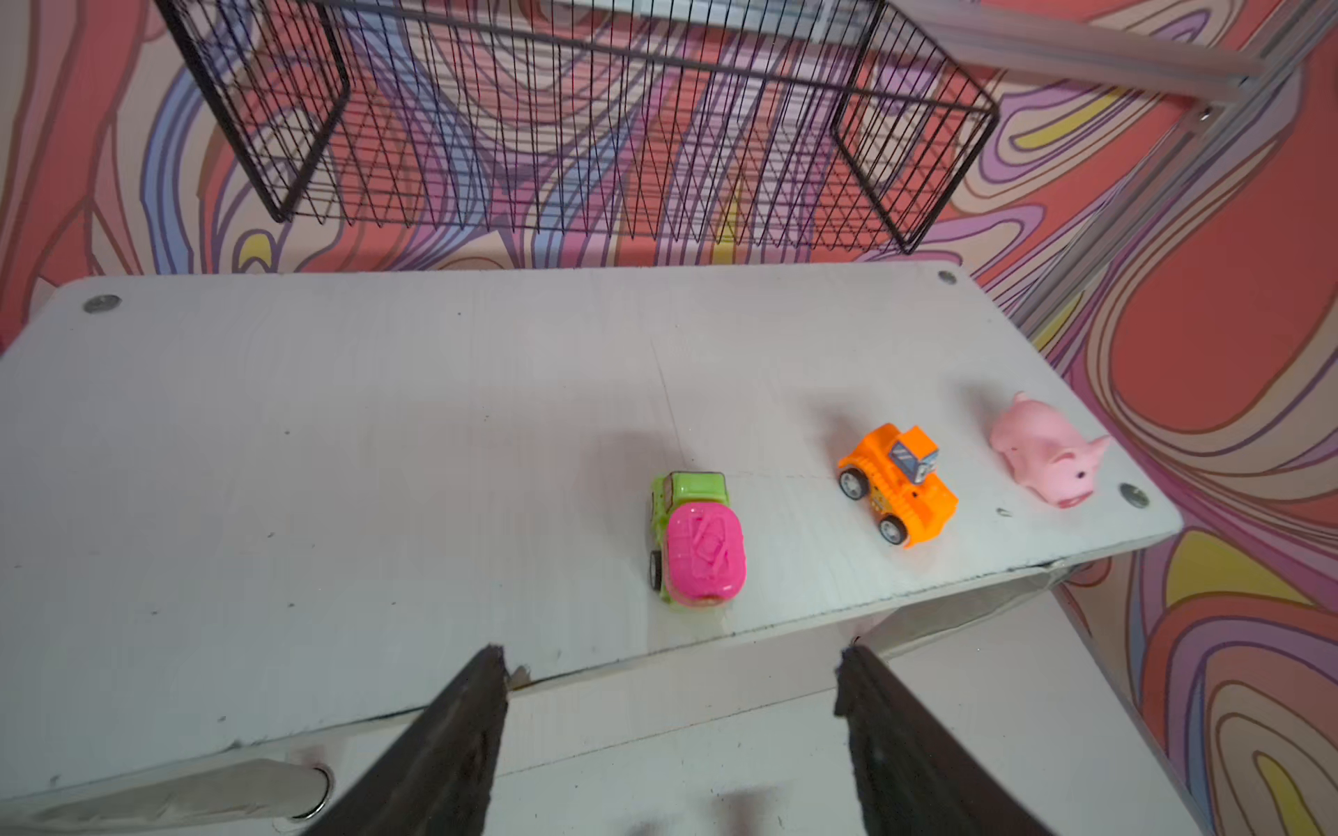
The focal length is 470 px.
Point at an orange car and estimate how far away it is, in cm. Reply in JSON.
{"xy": [897, 485], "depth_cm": 18.7}
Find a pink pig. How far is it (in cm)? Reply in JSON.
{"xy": [1049, 457], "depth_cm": 20.7}
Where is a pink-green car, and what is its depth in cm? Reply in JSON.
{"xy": [695, 538], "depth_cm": 14.7}
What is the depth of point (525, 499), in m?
0.18
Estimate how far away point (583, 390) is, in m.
0.22
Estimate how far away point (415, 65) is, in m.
0.34
